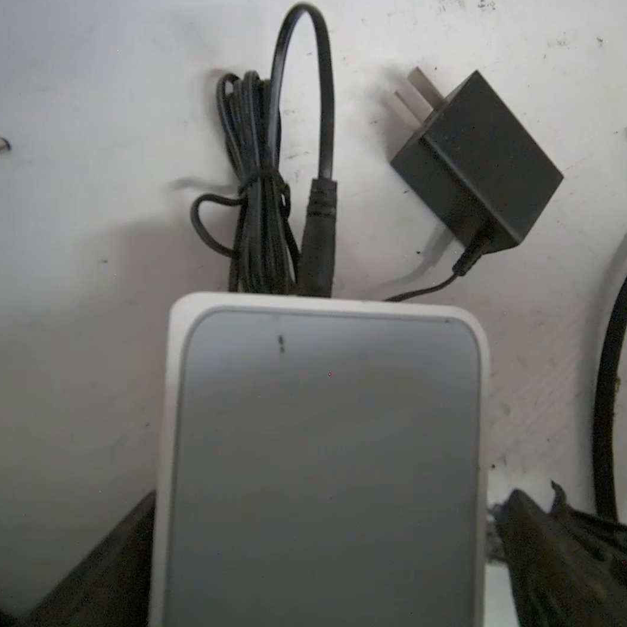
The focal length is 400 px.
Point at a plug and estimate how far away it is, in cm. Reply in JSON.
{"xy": [474, 165], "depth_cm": 13.2}
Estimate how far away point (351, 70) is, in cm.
15.1
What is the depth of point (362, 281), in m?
0.137
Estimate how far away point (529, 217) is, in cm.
13.8
